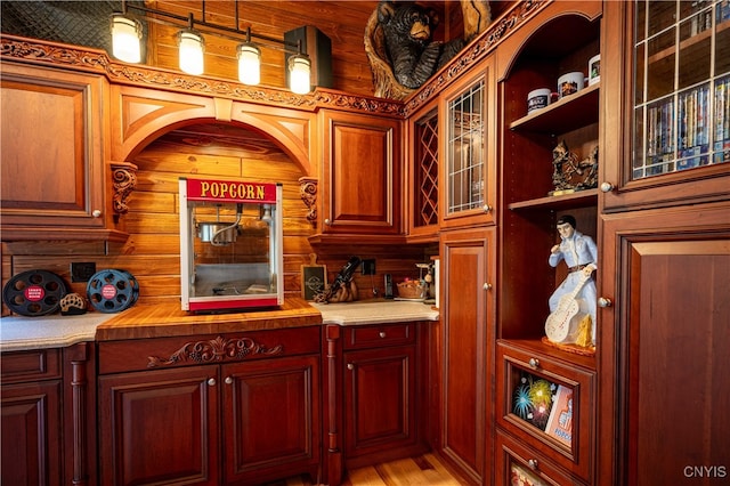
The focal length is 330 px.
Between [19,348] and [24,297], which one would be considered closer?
[19,348]

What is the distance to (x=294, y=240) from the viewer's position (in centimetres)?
224

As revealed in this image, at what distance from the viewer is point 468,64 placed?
5.21 feet

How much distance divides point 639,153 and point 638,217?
188 millimetres

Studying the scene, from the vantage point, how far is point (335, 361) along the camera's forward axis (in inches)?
67.0

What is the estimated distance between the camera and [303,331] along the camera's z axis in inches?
66.0

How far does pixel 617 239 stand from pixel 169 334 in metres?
1.74

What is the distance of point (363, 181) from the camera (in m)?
2.05

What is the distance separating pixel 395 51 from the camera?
2.20 meters

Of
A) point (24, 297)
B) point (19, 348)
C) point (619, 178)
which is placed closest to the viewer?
point (619, 178)

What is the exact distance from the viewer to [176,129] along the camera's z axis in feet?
6.30

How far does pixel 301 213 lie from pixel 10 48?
1527 mm

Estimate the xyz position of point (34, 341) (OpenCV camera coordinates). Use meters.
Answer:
(-1.28, 0.38, 1.29)

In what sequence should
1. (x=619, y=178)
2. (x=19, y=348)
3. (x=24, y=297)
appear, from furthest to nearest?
1. (x=24, y=297)
2. (x=19, y=348)
3. (x=619, y=178)

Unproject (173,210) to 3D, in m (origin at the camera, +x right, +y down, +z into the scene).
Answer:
(-1.17, -0.20, 2.03)

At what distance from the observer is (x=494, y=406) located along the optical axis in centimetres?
145

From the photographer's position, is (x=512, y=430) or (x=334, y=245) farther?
(x=334, y=245)

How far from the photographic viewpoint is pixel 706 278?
2.69 ft

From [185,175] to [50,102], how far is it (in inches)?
25.7

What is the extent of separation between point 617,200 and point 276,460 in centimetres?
182

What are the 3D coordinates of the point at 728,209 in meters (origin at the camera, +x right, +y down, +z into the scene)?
(0.84, -0.08, 0.77)

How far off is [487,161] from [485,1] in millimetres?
916
